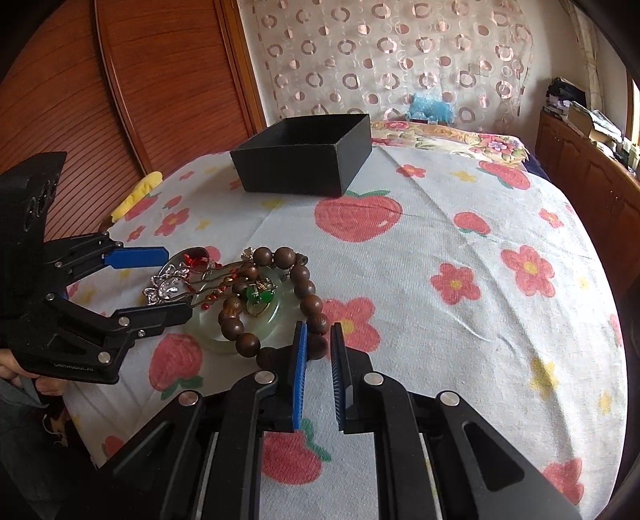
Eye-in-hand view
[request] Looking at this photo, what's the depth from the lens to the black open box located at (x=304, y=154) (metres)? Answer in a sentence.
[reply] The camera sees the black open box located at (x=304, y=154) at a depth of 0.212 m.
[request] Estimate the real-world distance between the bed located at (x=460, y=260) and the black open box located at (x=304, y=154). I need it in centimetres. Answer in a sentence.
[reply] The 3D distance between the bed located at (x=460, y=260) and the black open box located at (x=304, y=154) comes to 16.3 cm.
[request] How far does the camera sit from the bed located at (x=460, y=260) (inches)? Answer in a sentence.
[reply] The bed located at (x=460, y=260) sits 6.3 in from the camera.
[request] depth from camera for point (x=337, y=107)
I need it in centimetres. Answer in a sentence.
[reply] From the lens, point (x=337, y=107) is about 179.5 cm away.
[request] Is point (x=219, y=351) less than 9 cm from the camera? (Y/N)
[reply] N
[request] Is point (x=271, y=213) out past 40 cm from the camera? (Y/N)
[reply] N
